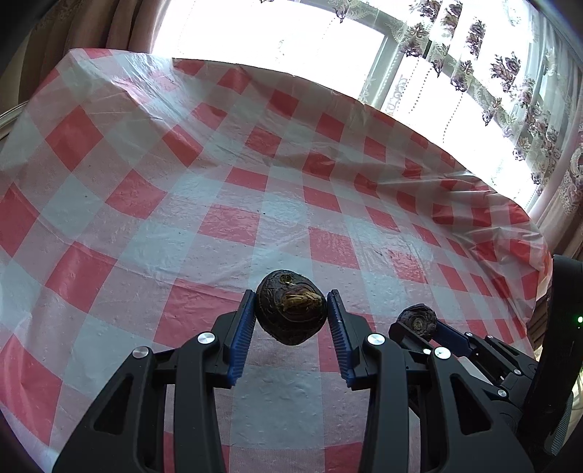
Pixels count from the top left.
**I'm wondering how far the point at (414, 289) is from the point at (183, 109). Use centimetres. Leave out the unit.**
42.0

**I'm wondering how far the point at (281, 178) is from the point at (376, 258). Use centimetres. Leave out the unit.**
18.9

**I'm wondering how far the point at (210, 100) is from the point at (318, 295). Use centimetres. Leave out the unit.**
40.2

